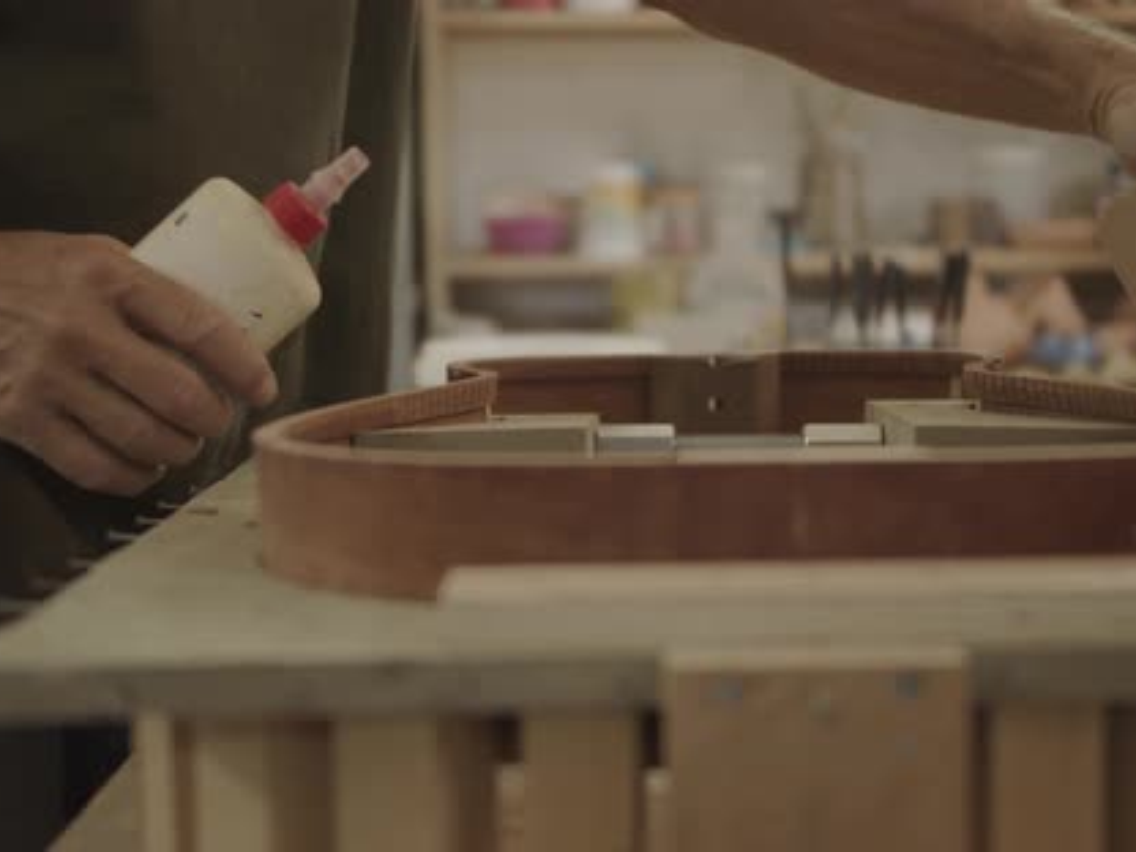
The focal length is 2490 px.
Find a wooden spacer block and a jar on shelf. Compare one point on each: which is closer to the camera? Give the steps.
Wooden spacer block: pixel (1003, 430), depth ≈ 106.9 cm
Jar on shelf: pixel (613, 214), depth ≈ 318.2 cm
Compare the depths: 106.9 < 318.2
Closer: wooden spacer block
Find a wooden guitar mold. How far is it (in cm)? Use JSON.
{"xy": [757, 484], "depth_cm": 92.2}
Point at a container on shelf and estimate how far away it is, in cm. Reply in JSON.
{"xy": [738, 268], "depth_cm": 281.8}
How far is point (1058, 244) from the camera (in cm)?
321.1
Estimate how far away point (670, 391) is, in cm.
130.6
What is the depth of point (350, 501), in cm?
94.9
